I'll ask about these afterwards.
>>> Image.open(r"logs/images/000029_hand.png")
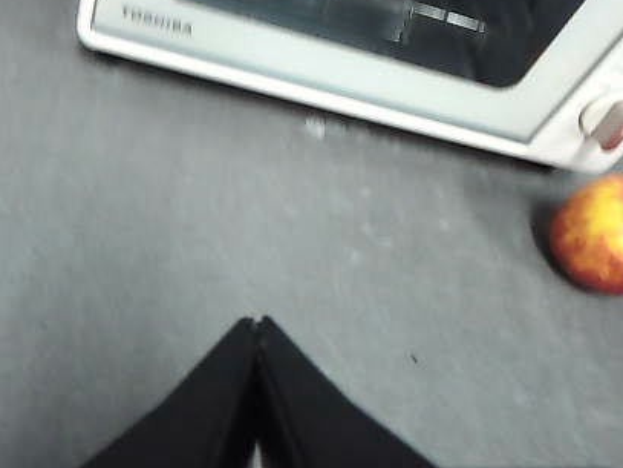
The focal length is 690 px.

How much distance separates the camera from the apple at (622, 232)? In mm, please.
Looks like 429 millimetres.

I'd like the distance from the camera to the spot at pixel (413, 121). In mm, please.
Somewhere near 455 millimetres.

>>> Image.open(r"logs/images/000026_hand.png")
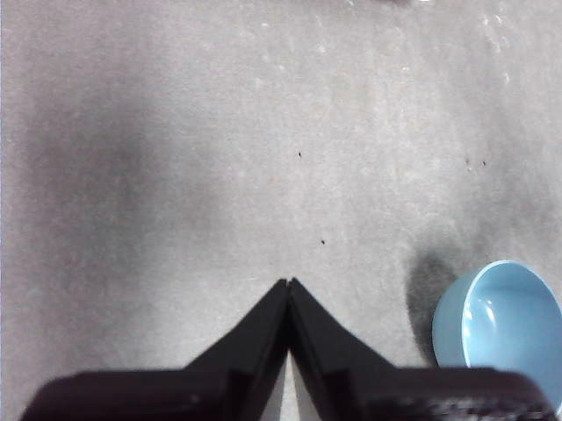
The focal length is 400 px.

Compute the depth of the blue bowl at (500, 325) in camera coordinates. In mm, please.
I'd estimate 350 millimetres.

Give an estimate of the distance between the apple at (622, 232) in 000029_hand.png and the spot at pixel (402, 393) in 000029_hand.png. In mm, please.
About 172 millimetres apart.

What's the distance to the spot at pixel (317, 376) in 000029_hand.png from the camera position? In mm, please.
Somewhere near 104 millimetres.

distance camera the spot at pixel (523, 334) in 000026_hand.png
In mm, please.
It's roughly 337 millimetres from the lens.

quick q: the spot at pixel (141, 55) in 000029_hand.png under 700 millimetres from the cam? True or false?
true

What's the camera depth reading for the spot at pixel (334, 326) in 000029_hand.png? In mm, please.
Roughly 374 millimetres from the viewpoint.

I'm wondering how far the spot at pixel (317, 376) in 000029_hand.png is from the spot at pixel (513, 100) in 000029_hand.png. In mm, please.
378 millimetres or so.

